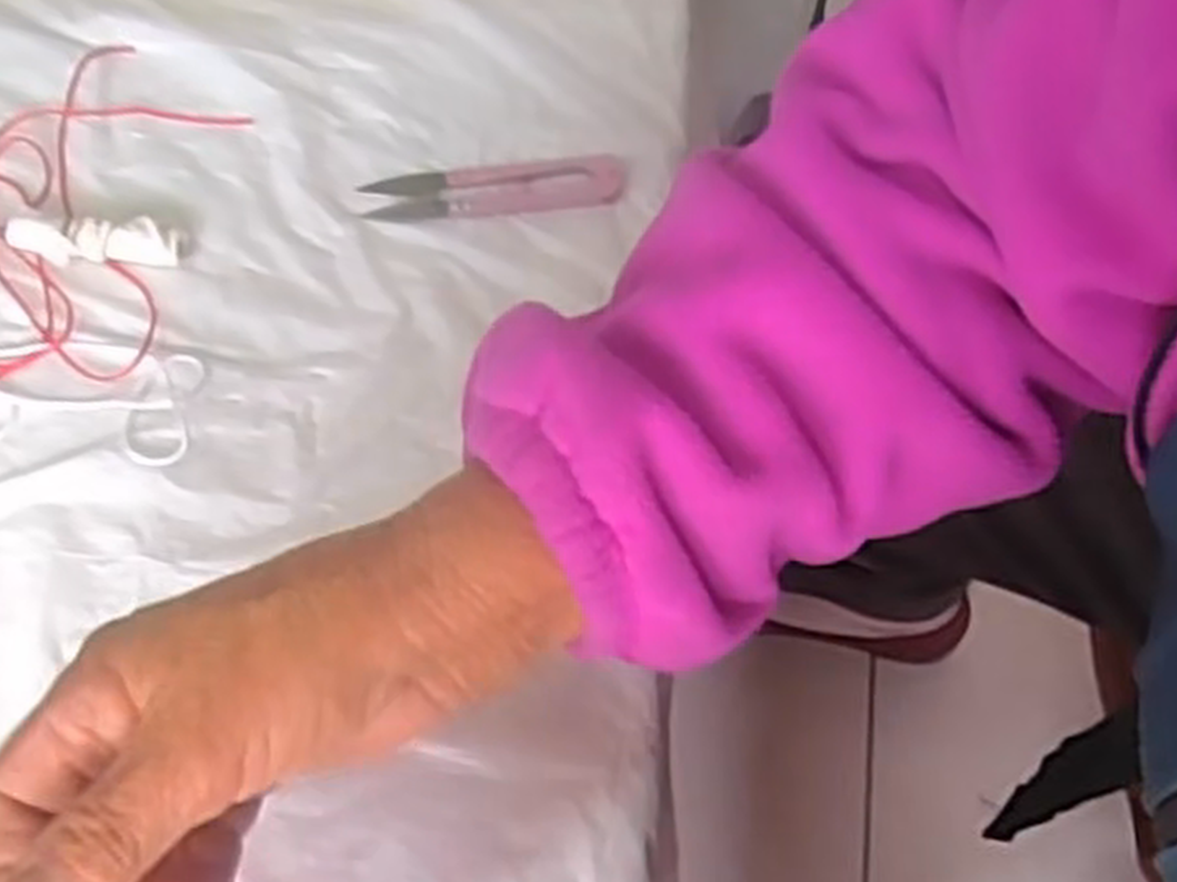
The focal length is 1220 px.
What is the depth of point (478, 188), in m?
0.485
